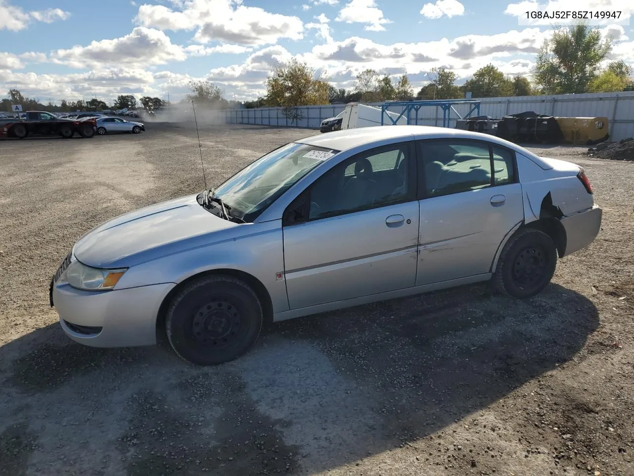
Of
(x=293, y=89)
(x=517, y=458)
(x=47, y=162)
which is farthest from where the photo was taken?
(x=293, y=89)

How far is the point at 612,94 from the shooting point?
74.3 feet

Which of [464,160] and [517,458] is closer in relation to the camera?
[517,458]

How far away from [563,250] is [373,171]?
225cm

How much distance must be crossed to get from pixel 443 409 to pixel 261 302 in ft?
4.98

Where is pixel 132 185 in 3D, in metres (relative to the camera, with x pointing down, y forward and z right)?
(-1.34, 11.43, -4.69)

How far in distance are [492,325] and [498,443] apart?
1483 mm

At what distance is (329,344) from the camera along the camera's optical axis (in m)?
3.70

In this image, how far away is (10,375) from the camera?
11.0 feet

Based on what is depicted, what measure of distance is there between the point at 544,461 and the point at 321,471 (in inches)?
48.4

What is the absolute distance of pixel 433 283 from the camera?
3984 millimetres

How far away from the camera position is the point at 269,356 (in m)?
3.54

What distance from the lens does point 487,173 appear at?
411 centimetres

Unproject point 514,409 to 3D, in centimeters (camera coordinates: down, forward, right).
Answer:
(110, 288, 127)

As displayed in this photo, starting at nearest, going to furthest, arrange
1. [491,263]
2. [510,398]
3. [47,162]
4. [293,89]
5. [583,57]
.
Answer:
[510,398], [491,263], [47,162], [583,57], [293,89]

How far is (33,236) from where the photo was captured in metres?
7.00

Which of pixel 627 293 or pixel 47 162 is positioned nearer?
pixel 627 293

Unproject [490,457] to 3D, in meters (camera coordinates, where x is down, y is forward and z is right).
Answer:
(1.23, 2.51, 0.97)

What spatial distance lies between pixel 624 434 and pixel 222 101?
71560mm

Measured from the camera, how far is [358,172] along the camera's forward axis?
369 cm

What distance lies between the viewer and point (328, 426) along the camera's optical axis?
2779 millimetres

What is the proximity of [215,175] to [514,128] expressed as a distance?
15.6 m

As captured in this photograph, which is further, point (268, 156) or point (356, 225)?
point (268, 156)
